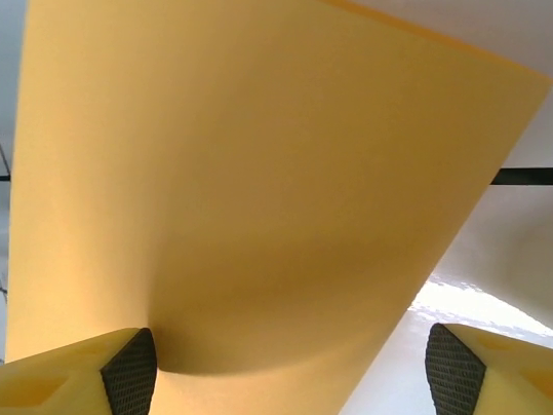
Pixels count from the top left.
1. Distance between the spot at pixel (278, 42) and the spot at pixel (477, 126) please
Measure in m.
~0.043 m.
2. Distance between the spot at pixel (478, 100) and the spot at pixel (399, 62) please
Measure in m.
~0.018 m.
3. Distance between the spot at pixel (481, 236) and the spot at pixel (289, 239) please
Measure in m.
~0.048 m.
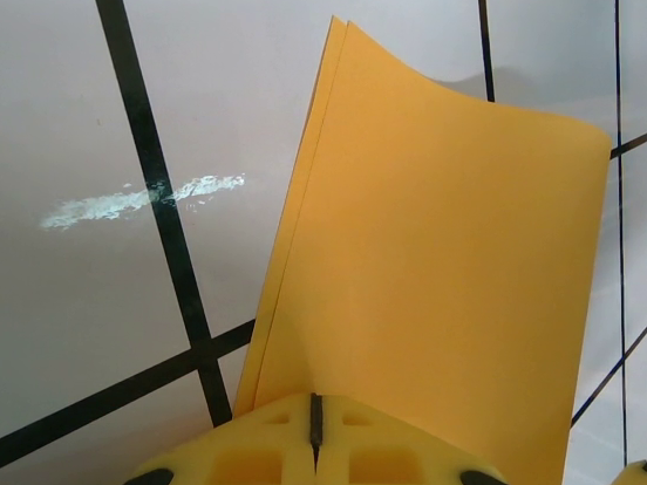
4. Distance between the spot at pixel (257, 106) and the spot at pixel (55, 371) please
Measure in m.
~0.054 m.
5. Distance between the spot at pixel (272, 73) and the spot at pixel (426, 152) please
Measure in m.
~0.044 m.
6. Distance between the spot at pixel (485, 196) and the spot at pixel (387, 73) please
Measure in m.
~0.042 m.
